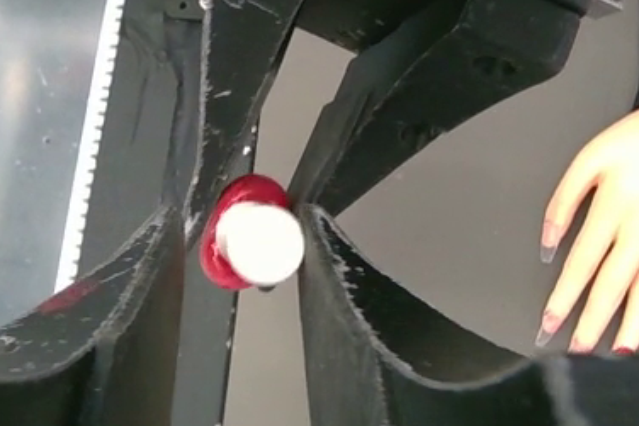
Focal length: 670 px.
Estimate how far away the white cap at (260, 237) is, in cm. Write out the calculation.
Real size ~ 1.5 cm
Edges: (260, 204), (260, 285)
Apparent size = 285 - 204 = 81 px
Distance from the camera = focal length * real size / apparent size = 670 * 1.5 / 81 = 12.4 cm
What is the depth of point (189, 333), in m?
0.446
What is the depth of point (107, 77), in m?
0.499
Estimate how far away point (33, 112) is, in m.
0.501
